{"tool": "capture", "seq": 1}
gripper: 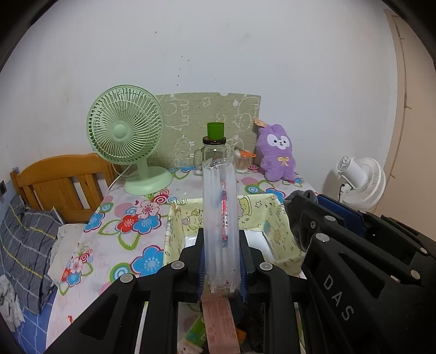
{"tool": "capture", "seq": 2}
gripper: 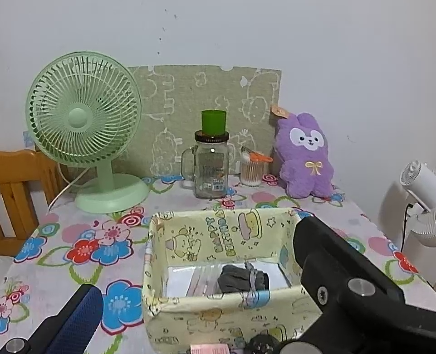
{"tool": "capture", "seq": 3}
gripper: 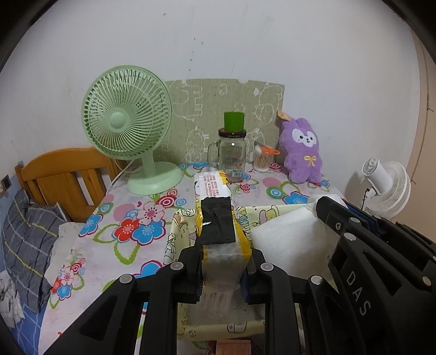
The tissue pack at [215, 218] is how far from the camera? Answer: 86 millimeters
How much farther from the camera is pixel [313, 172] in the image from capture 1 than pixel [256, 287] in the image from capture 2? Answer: 443 millimeters
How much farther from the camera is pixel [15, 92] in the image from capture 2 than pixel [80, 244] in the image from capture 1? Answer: 285 millimeters
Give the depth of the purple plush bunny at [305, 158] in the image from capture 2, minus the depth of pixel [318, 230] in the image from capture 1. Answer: 538 millimeters
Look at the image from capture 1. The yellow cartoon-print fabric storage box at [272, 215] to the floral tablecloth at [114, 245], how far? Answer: 339 millimeters
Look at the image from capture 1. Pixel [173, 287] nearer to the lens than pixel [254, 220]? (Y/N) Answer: Y
